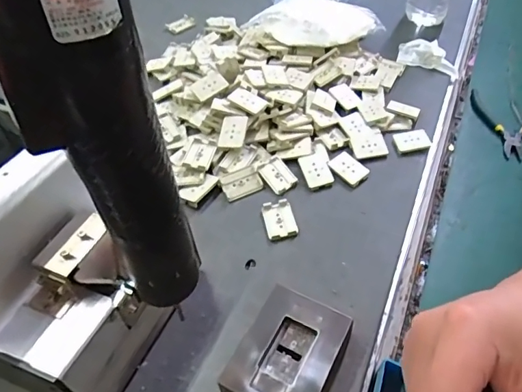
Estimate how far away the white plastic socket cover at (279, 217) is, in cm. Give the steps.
Edges: (270, 202), (280, 239)
Real size: about 3.7 cm
Size in pixels = sqrt((280 - 270)^2 + (239 - 202)^2) = 38 px
Focal length: about 450 px
Distance = focal length * real size / size in pixels = 450 * 3.7 / 38 = 43.8 cm
